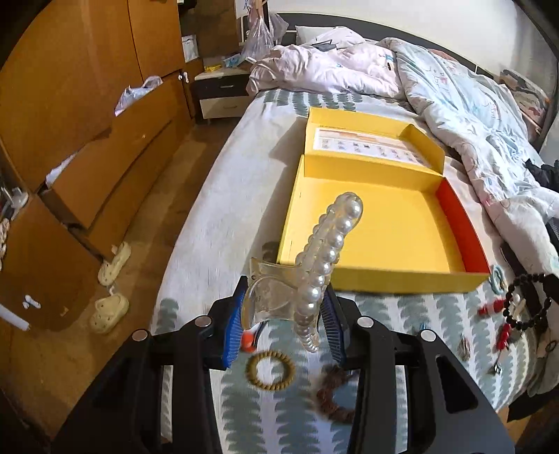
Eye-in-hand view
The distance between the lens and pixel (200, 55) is 1264 millimeters.
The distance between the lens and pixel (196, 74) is 1253 millimeters.
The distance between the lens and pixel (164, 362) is 61 millimeters.
